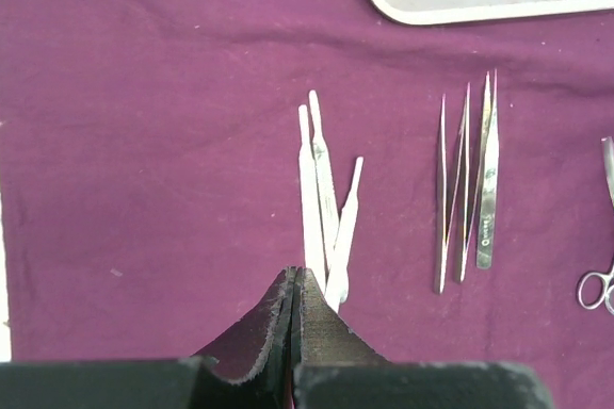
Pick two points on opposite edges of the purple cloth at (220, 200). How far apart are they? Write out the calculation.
Real span: about 39.7 cm
Edge pixels: (3, 200), (609, 200)
Span in the image = 609 - 3 = 606 px
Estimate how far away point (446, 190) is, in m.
0.278
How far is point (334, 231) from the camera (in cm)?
26.7
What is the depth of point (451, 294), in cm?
28.9
